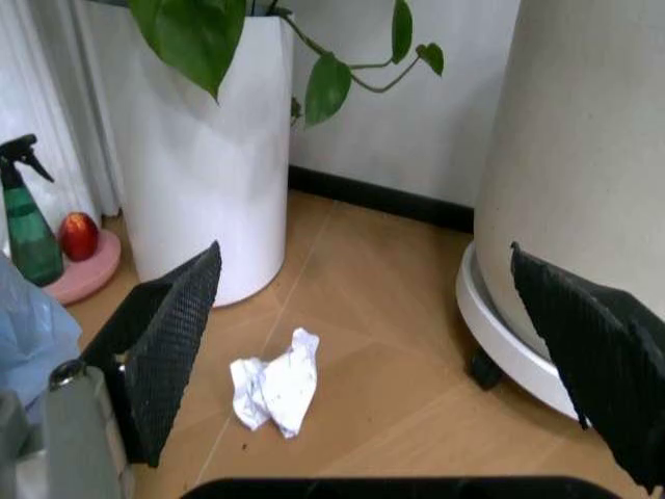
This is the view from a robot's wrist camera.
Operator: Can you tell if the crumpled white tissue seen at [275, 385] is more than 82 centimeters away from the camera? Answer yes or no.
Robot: no
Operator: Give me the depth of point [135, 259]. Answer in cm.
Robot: around 71.3 centimeters
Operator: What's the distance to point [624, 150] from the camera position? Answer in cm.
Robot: around 38.3 centimeters
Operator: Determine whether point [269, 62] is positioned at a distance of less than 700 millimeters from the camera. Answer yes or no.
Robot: yes
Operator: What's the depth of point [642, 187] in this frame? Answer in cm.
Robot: around 38.1 centimeters
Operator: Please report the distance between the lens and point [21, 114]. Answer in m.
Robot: around 0.671 meters
